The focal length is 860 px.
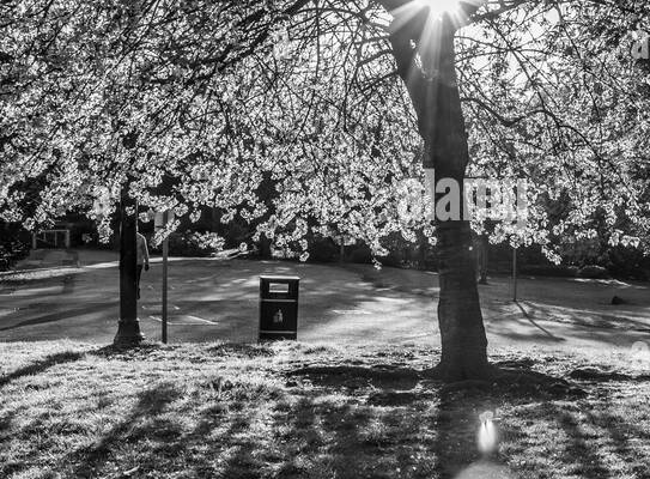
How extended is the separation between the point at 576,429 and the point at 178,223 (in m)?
7.20

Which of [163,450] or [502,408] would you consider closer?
[163,450]

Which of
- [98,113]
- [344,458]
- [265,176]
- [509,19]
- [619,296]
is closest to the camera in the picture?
[344,458]

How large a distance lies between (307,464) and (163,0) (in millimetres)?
4254

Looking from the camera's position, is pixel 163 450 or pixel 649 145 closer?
pixel 163 450

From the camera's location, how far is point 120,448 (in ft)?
26.5

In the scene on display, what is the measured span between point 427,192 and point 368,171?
1.01 m

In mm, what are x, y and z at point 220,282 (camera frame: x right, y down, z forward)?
(-4275, 1843, 38020)

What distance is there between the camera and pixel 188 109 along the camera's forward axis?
31.6ft

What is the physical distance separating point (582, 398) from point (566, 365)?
9.34ft

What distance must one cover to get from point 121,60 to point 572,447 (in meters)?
5.39

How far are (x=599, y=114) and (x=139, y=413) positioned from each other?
24.8 feet

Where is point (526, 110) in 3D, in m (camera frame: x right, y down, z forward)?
(3.03, -1.93, 12.69)

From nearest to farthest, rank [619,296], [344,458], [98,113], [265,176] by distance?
[344,458]
[98,113]
[265,176]
[619,296]

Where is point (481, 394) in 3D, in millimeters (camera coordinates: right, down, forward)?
(1932, 1904, 10373)

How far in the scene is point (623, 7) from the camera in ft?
29.9

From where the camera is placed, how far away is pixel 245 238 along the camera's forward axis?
1523cm

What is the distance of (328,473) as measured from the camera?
708 cm

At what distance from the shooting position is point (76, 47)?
7471mm

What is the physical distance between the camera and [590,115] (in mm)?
12330

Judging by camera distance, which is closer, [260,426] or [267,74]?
[260,426]

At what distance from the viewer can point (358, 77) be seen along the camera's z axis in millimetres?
12852

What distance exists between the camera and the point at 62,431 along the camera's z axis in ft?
28.5
